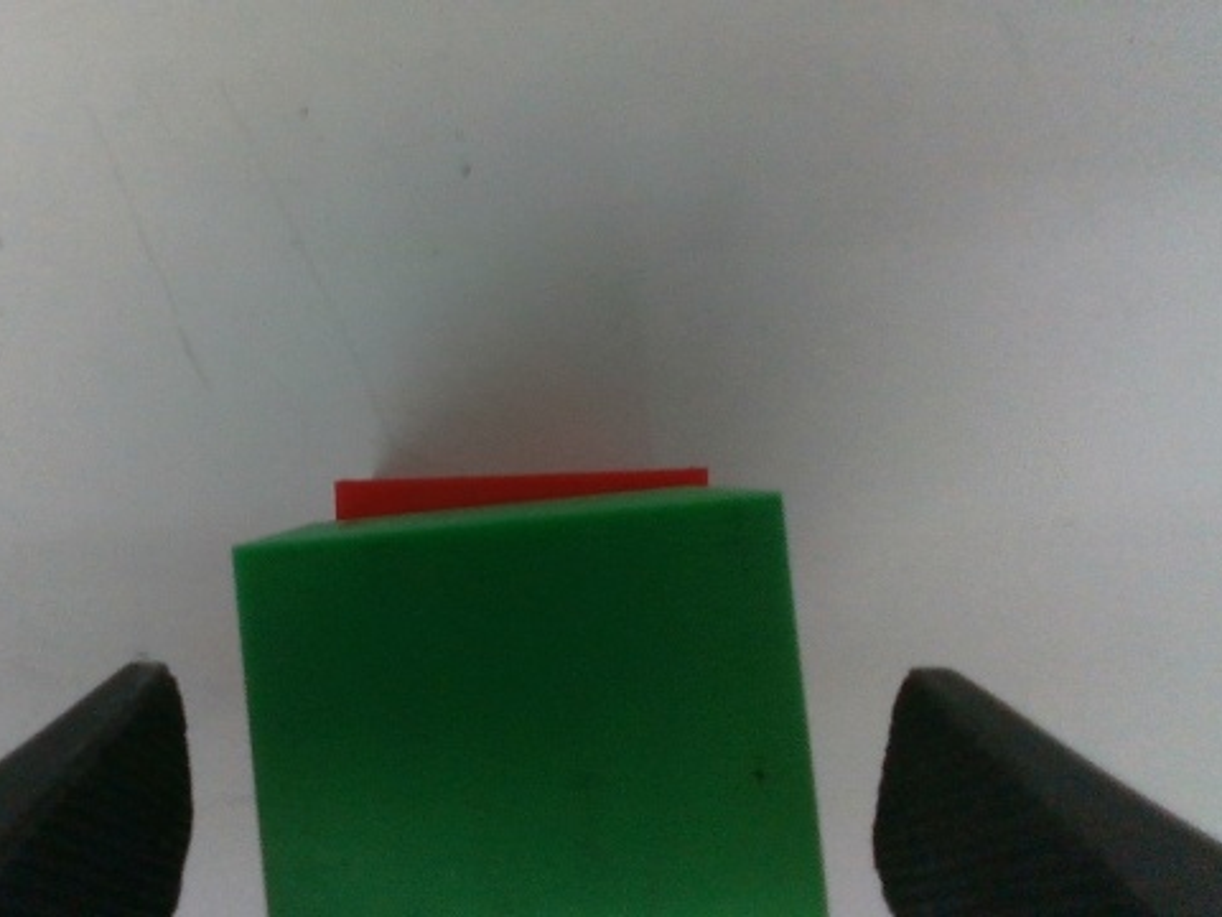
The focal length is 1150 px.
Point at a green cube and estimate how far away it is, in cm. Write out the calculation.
Location: (528, 701)
Endpoints: (247, 710), (802, 690)
Apparent span = √((802 - 247)² + (710 - 690)²) = 555 px
Actual span ≈ 5.4 cm
Depth = focal length · actual span / apparent span = 1150 · 5.4 / 555 = 11.2 cm
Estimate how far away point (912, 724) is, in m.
0.110
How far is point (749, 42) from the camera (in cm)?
19.9
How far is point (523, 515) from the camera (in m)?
0.117
